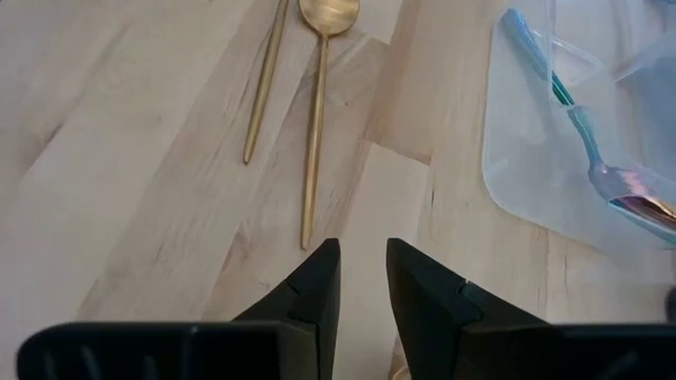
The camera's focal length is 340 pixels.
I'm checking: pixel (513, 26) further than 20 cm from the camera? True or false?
True

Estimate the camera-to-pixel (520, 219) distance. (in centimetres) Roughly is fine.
22

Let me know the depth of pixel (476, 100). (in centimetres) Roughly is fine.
24

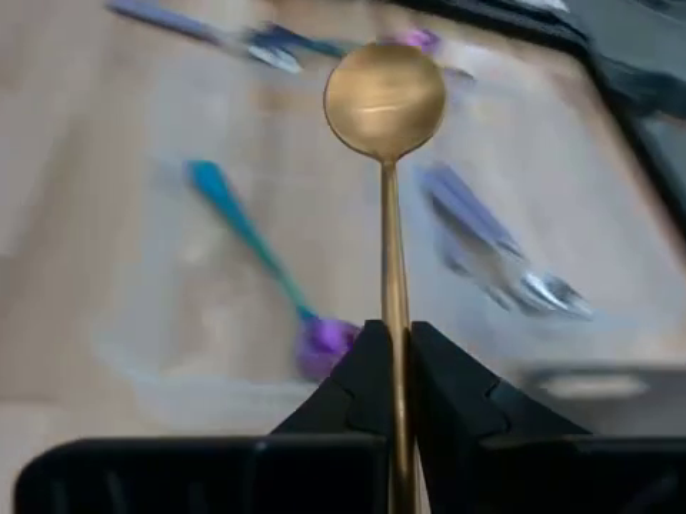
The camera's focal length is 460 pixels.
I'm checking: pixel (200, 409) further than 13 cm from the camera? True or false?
True

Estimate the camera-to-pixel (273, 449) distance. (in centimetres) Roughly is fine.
4

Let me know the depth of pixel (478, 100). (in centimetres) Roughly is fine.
48

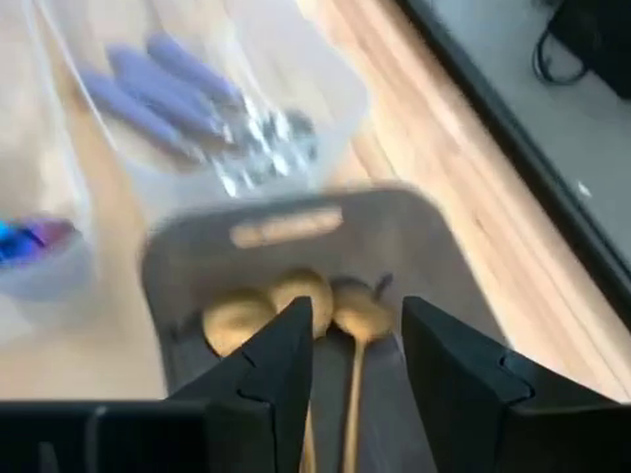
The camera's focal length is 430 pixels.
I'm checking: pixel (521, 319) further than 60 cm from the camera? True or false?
False

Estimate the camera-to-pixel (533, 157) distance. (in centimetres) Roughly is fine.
35

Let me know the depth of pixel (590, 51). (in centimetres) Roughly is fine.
181

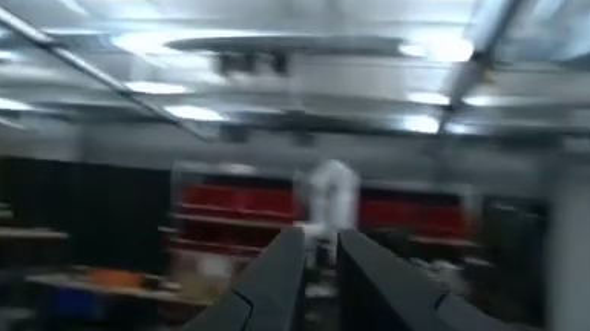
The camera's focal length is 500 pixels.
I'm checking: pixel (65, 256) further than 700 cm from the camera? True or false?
False

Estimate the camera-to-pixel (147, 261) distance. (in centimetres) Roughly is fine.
477

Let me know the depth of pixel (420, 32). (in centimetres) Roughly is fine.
373

